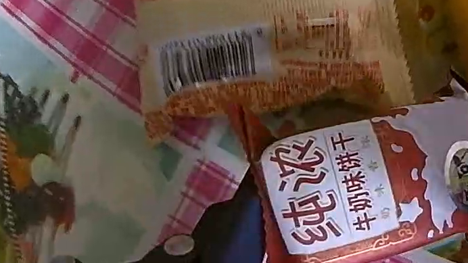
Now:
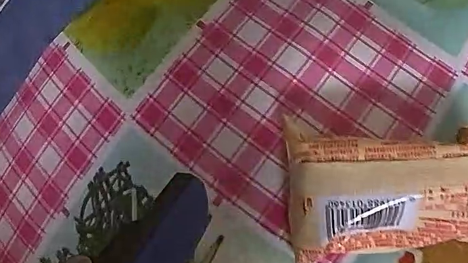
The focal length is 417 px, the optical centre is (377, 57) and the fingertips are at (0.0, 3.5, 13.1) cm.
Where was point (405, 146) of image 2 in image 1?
out of view
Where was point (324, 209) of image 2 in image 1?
[159, 56]
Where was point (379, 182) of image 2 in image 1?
[221, 16]
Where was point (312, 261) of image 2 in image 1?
[161, 130]
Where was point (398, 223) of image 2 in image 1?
[253, 70]
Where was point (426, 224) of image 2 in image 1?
[289, 71]
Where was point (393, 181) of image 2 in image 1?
[238, 13]
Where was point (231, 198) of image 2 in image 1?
[88, 71]
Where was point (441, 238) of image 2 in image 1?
[312, 90]
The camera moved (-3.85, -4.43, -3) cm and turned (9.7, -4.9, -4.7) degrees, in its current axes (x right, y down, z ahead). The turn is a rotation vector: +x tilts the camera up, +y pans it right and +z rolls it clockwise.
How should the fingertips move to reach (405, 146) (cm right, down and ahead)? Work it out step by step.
Match in image 1: out of view, so can't triangulate
Estimated depth ~ 16.6 cm
Right of the camera = (x - centre x) * depth / focal length = (405 - 377) * 16.6 / 417 = 1.1 cm
Down from the camera = (y - centre y) * depth / focal length = (146 - 57) * 16.6 / 417 = 3.5 cm
From the fingertips = (right, down, depth) - fingertips = (1.1, 3.5, 16.6) - (0.0, 3.5, 13.1) = (1.1, 0.0, 3.5) cm
Would the fingertips close on that exact spot? no
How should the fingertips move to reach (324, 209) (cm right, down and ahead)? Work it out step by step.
Match in image 1: (159, 56)
Lens distortion: too large to triangulate
Estimated depth ~ 15.3 cm
Right of the camera ~ -2.1 cm
Down from the camera ~ 5.9 cm
From the fingertips = (right, down, depth) - fingertips = (-2.1, 5.9, 15.3) - (0.0, 3.5, 13.1) = (-2.1, 2.4, 2.2) cm
Would the fingertips close on that exact spot? no
